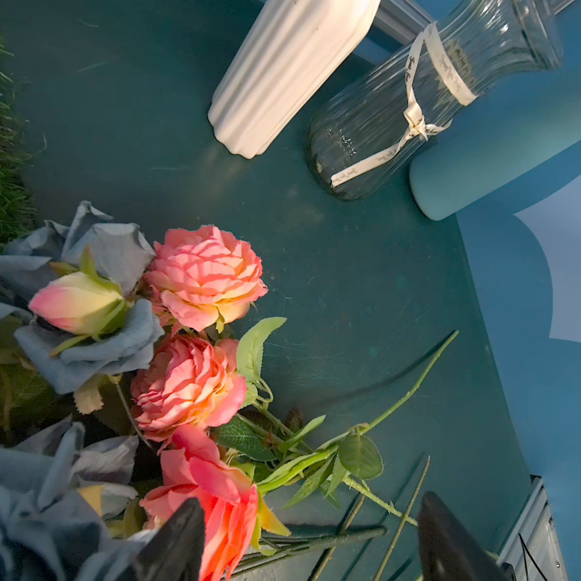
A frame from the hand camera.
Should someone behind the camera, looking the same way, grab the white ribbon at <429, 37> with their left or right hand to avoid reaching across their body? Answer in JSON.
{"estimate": "right"}

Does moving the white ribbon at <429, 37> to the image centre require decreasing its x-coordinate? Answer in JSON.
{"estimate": "yes"}

